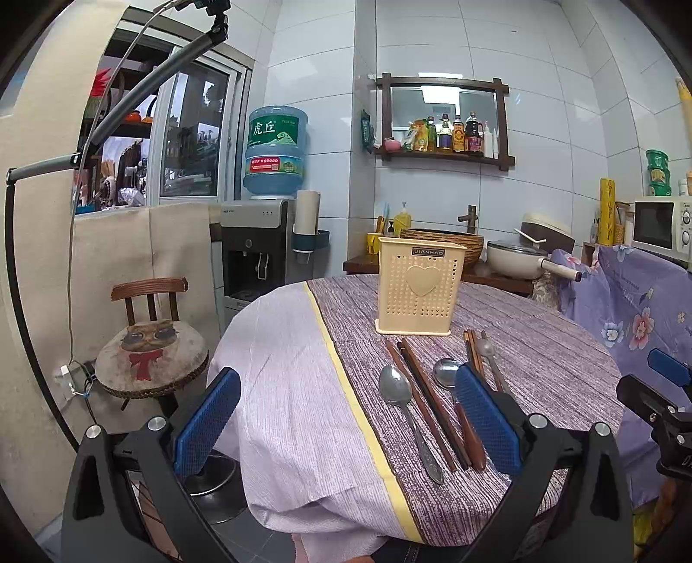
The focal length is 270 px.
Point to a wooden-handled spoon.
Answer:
[448, 384]

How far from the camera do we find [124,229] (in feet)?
1.998

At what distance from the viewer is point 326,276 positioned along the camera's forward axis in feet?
3.994

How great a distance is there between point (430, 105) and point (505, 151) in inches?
19.22

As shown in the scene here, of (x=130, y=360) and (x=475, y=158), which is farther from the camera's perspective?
(x=475, y=158)

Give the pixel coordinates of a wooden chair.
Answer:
[149, 347]

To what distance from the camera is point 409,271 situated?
0.405 metres

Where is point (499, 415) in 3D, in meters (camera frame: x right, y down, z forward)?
(0.050, 0.041, 0.070)

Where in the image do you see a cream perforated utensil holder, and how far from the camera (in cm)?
[418, 289], 41.3 cm

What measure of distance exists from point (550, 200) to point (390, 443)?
1.527 metres

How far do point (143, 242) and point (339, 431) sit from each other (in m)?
0.874

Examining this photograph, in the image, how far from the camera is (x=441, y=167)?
1268 millimetres

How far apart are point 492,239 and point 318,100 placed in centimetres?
113.1

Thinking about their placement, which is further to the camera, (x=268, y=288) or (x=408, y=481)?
(x=268, y=288)

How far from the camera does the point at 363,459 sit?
191 mm

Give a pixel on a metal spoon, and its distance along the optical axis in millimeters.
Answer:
[400, 401], 269 millimeters

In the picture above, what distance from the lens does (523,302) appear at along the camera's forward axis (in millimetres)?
629

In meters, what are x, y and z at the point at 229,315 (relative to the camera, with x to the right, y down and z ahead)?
(-0.526, 0.111, 1.100)

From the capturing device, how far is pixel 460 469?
0.173 m

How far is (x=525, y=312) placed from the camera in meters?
0.550

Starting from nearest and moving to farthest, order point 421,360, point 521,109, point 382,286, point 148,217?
1. point 421,360
2. point 382,286
3. point 148,217
4. point 521,109
